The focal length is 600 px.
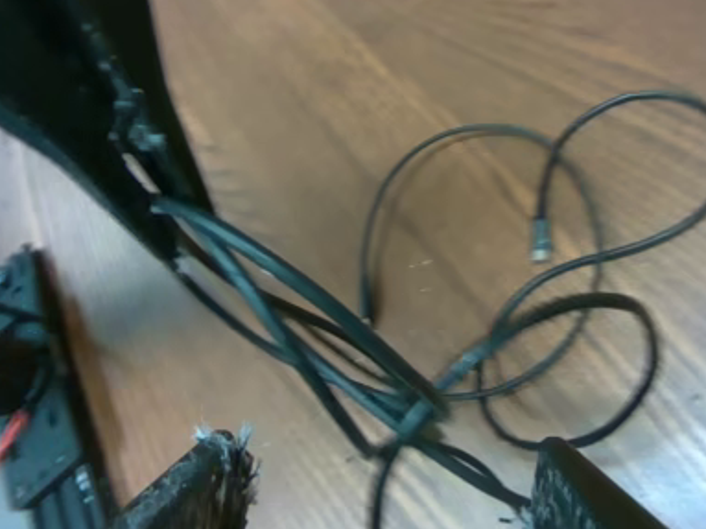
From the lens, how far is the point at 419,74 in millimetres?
481

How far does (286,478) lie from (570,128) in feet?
0.99

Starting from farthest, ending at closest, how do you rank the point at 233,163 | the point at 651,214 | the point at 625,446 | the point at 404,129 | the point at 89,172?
the point at 233,163 > the point at 404,129 > the point at 651,214 > the point at 625,446 > the point at 89,172

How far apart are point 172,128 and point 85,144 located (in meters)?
0.02

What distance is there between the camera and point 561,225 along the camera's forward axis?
375mm

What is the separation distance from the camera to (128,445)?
0.47 m

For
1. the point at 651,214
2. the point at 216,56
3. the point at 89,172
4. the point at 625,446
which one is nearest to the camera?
the point at 89,172

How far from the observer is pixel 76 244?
23.56 inches

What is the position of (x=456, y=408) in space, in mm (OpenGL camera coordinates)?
(63, -87, -363)

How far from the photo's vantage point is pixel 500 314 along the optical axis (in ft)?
1.22

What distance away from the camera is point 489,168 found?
416 mm

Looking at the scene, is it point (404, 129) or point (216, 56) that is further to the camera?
point (216, 56)

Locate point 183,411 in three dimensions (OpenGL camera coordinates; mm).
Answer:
(-125, -109, -458)

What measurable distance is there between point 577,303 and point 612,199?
0.235ft

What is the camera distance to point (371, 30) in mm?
526

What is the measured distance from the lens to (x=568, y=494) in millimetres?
76

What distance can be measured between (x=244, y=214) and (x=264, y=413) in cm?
17.1

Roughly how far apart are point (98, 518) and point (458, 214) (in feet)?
1.08

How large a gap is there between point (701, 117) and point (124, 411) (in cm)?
46.8

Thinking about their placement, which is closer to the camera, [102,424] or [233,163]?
[102,424]

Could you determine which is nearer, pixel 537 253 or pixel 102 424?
pixel 537 253

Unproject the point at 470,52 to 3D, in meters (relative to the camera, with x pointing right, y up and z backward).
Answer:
(0.094, 0.169, -0.464)

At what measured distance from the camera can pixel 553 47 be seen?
43.1 cm
